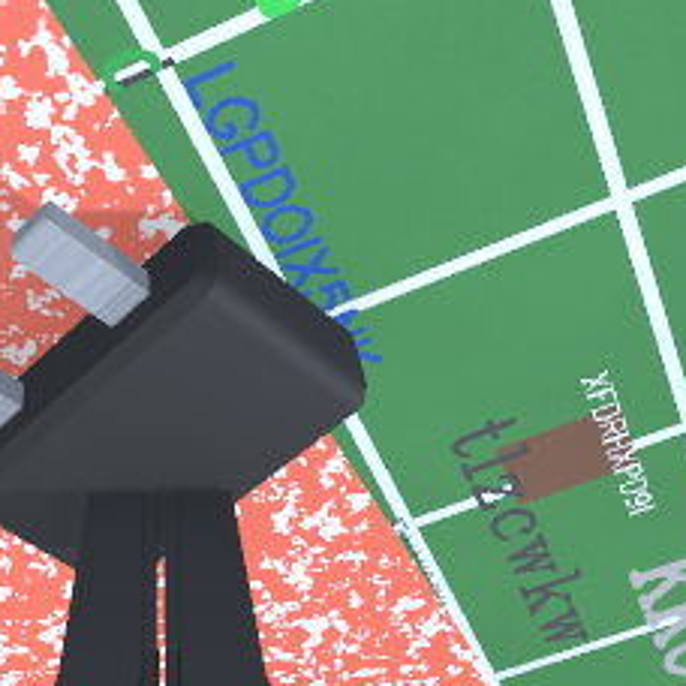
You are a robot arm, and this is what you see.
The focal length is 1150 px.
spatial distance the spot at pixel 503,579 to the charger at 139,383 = 7.7 cm
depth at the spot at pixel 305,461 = 15.8 cm
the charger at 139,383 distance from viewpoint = 12.6 cm
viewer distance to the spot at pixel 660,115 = 13.3 cm
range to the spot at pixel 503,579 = 18.0 cm
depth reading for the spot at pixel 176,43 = 11.7 cm
